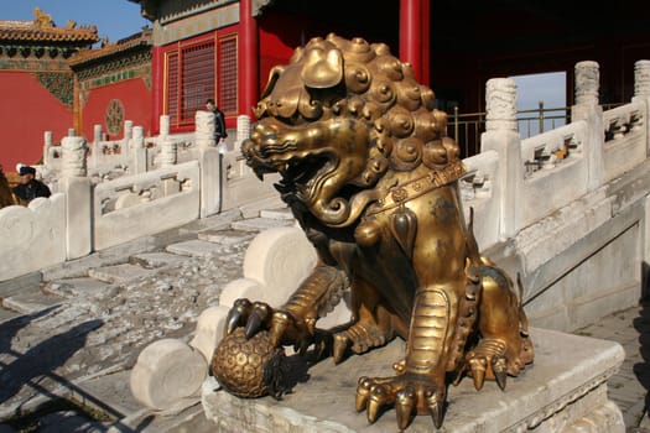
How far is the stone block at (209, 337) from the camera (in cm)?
331.2
